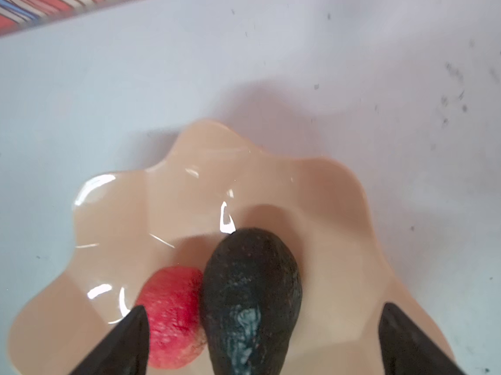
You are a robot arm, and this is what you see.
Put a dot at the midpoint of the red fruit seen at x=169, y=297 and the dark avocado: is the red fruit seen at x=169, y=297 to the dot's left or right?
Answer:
left
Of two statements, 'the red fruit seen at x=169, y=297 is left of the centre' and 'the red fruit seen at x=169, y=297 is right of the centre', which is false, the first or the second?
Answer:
the second
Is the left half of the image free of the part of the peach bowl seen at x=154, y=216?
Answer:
no
